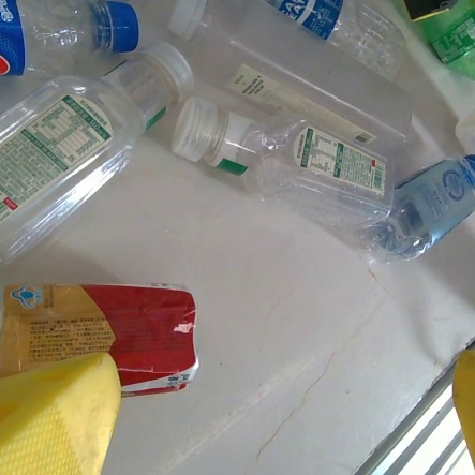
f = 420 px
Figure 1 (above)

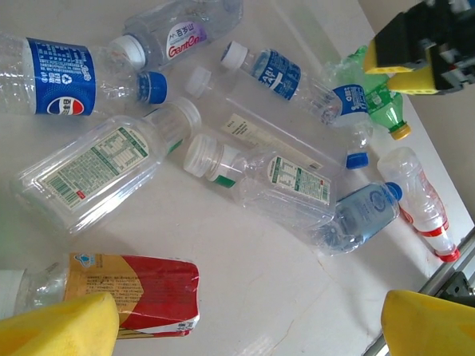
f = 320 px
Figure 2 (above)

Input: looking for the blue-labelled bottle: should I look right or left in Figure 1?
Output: left
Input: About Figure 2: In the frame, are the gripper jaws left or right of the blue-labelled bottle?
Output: right
